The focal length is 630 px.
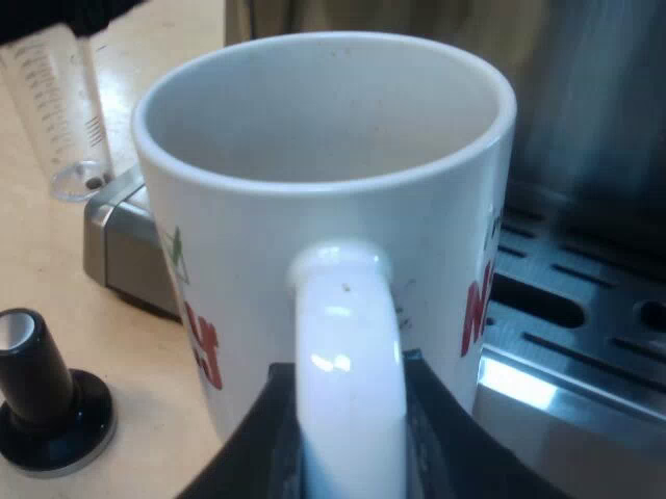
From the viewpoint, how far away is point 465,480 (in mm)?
71

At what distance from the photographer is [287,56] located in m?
0.173

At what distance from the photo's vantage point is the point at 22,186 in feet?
1.364

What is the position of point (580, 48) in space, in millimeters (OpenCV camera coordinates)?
(103, -92, 278)

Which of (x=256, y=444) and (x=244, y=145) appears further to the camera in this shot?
(x=244, y=145)

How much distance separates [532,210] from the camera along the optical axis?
1.086 feet

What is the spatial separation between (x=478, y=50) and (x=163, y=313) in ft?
0.685

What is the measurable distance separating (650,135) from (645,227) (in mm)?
50

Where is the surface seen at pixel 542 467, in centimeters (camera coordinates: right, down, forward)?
(8.4, 8.7, 27.0)

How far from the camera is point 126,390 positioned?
308mm

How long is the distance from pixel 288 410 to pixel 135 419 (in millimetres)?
232

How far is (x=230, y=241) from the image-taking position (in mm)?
125

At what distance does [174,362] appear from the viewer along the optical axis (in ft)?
1.052

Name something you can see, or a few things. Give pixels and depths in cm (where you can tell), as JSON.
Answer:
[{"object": "measuring glass", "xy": [68, 114]}, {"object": "mug", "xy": [322, 187]}, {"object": "black-knobbed tamper", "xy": [47, 395], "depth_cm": 26.5}]

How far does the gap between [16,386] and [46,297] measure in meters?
0.102

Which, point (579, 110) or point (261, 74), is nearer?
point (261, 74)

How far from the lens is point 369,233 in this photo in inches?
4.78

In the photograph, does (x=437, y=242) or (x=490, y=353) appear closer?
(x=437, y=242)
